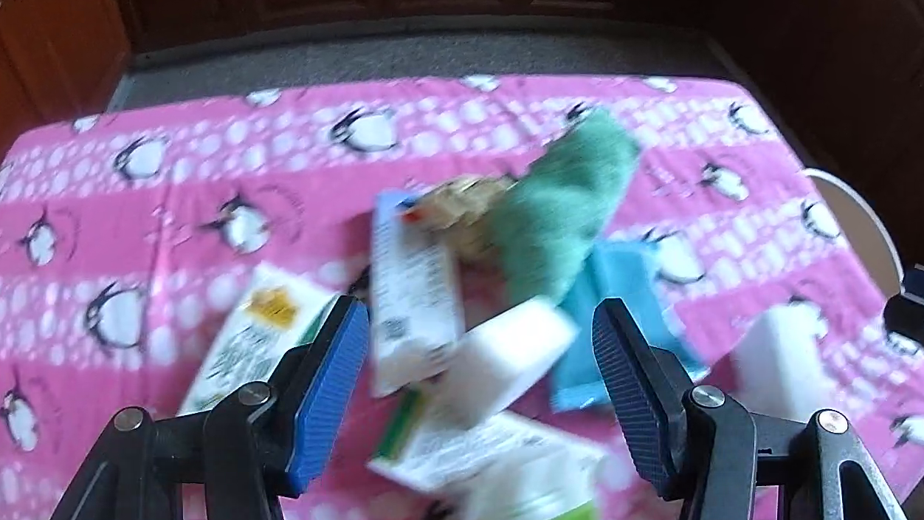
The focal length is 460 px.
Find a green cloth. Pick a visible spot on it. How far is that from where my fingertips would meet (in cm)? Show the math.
Where the fingertips would meet: at (478, 318), depth ≈ 13.1 cm
Green cloth: at (545, 227), depth ≈ 23.2 cm
Ahead = object depth - fingertip depth = 23.2 - 13.1 = 10.1 cm
Right of the fingertips ≈ 3.4 cm
Down from the fingertips ≈ -2.1 cm
Distance = √(ahead² + right² + down²) = √(10.1² + 3.4² + (-2.1)²) = 10.9 cm
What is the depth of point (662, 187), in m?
0.344
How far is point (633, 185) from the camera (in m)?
0.341
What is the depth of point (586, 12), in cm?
137.8
